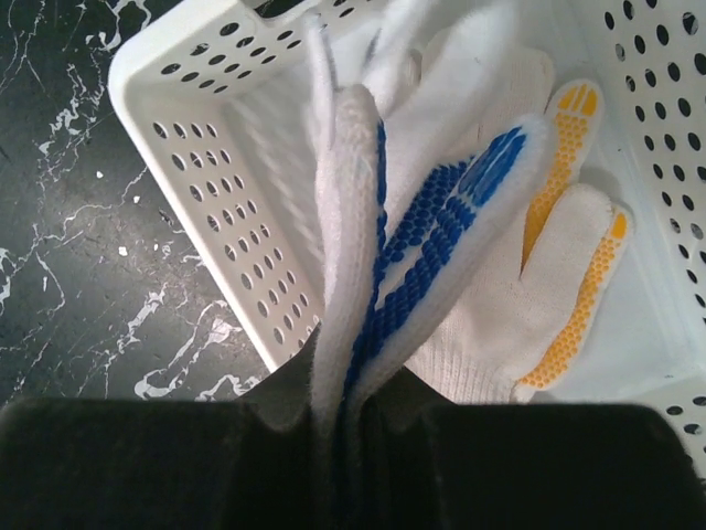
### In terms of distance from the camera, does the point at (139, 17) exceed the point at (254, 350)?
No

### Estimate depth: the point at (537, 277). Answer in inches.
Roughly 9.2 inches

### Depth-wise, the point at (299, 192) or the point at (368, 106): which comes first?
The point at (368, 106)

